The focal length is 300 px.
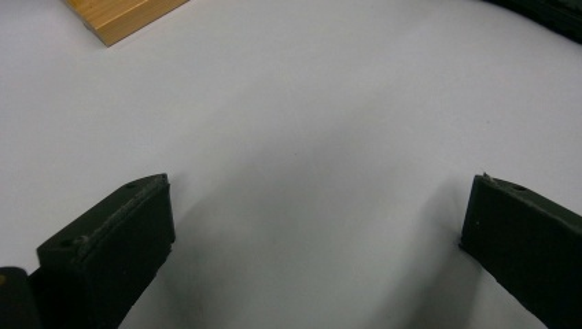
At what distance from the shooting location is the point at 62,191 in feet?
0.356

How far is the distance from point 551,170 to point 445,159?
3.9 cm

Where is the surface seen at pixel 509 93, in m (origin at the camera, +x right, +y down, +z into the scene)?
(0.094, -0.030, 0.127)

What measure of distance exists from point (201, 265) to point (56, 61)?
0.118m

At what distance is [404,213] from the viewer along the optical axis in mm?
105

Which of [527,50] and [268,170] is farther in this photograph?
[527,50]

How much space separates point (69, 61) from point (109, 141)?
5.1cm

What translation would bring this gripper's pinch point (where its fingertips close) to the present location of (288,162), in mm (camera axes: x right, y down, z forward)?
(-10, -8, 0)

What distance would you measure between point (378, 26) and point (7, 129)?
167mm

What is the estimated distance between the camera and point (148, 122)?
121 millimetres

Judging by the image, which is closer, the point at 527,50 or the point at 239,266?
the point at 239,266

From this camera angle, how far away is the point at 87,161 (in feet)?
0.373

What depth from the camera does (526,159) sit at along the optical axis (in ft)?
0.373

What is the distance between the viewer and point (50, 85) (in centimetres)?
12.9

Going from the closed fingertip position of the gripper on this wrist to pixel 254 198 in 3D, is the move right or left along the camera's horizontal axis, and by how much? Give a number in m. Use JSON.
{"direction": "left", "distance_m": 0.023}

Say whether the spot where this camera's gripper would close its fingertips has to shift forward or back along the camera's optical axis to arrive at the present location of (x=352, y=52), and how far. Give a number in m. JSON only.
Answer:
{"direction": "forward", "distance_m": 0.023}

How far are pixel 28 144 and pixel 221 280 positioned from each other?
0.095 metres

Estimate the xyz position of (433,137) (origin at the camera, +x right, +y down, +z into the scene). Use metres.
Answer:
(0.056, -0.011, 0.118)

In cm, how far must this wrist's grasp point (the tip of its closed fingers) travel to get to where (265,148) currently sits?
2.4

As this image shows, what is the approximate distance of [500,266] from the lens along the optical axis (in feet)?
0.243

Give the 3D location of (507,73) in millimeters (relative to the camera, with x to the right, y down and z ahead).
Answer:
(96, -41, 131)

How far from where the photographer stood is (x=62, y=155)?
0.114 m

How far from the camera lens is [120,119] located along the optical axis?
12.1cm

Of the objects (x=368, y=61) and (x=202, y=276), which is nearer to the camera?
(x=202, y=276)
